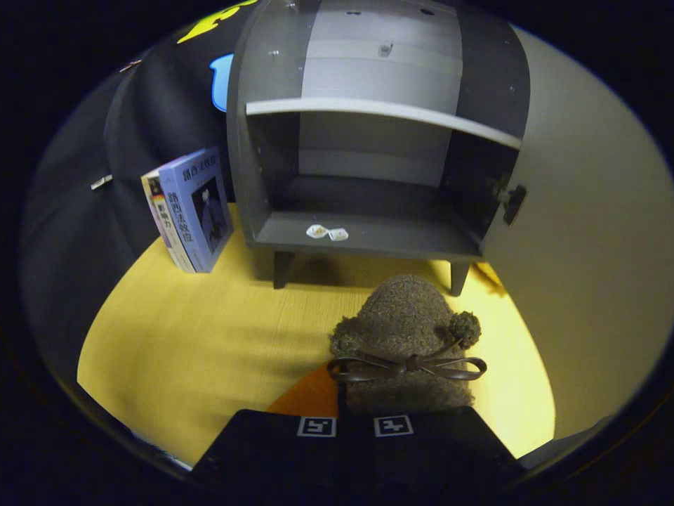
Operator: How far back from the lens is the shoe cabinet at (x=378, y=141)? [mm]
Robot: 460 mm
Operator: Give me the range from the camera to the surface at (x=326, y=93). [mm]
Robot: 383 mm
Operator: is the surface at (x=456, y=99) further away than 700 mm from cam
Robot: no
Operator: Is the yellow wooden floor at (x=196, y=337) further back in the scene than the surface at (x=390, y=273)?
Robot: no
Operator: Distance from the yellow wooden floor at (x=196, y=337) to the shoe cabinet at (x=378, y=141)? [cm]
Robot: 56.0 cm
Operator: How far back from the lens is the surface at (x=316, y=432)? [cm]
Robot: 5.5 cm
